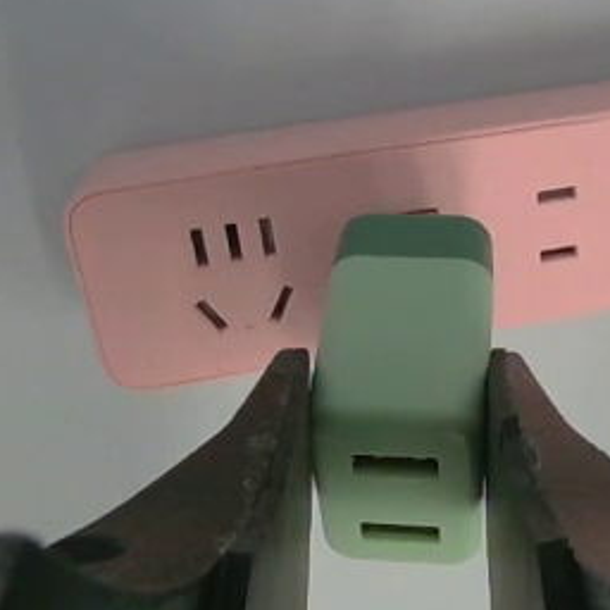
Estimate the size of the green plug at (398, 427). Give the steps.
True span ≈ 5.1 cm
Endpoints: (392, 557), (409, 217)
Span in pixels = √((409 - 392)² + (557 - 217)²) = 340 px
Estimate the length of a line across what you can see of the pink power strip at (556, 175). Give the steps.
True span ≈ 4.5 cm
Endpoints: (542, 94), (580, 312)
Span in pixels = √((580 - 542)² + (312 - 94)²) = 221 px
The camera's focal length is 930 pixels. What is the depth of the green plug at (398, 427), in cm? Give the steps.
Depth = focal length × true span / span in pixels = 930 × 5.1 / 340 = 13.9 cm
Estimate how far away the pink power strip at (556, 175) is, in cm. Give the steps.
Depth = focal length × true span / span in pixels = 930 × 4.5 / 221 = 18.9 cm
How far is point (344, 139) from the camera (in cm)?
17.9
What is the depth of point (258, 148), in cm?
18.0
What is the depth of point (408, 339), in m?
0.131
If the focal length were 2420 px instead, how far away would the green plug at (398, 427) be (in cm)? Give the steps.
Depth = focal length × true span / span in pixels = 2420 × 5.1 / 340 = 36.3 cm
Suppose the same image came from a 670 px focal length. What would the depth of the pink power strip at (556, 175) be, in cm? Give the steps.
Depth = focal length × true span / span in pixels = 670 × 4.5 / 221 = 13.6 cm
